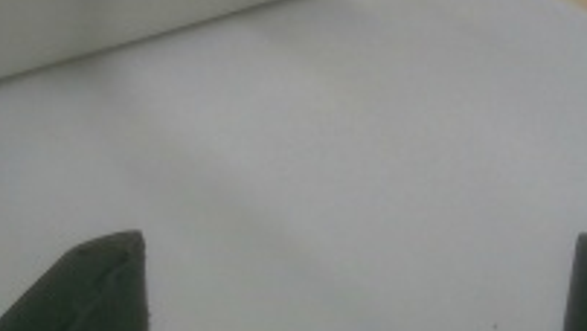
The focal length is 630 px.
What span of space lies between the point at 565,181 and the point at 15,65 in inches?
10.52

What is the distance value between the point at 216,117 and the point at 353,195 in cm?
8.2

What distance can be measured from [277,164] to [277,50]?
0.309 ft

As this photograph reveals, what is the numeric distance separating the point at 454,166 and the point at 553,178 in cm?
4.4

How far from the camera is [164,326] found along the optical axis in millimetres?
216

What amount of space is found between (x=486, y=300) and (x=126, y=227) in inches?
5.58

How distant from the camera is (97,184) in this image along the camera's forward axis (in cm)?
27.0

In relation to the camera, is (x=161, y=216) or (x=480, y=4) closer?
(x=161, y=216)

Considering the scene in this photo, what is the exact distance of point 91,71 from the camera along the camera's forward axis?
0.334m

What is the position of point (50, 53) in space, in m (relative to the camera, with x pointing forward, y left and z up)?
(0.327, 0.122, 0.056)

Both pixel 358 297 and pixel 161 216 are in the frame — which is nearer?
pixel 358 297

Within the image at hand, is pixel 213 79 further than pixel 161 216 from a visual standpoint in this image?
Yes

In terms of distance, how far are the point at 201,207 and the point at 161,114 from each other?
68mm

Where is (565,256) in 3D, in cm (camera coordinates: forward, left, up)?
(24.5, -10.7, -3.6)

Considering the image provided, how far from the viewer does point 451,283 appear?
23.3 centimetres

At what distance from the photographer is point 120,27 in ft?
1.117

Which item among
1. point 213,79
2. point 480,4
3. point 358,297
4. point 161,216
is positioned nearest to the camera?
point 358,297

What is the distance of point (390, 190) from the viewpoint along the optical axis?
272 mm

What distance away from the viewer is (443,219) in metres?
0.259

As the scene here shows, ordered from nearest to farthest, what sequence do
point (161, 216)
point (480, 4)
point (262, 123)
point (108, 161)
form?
point (161, 216)
point (108, 161)
point (262, 123)
point (480, 4)

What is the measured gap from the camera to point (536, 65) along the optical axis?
0.353 metres

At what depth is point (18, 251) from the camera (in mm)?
241

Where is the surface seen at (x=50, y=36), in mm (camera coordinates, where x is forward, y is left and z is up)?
(322, 120, 64)
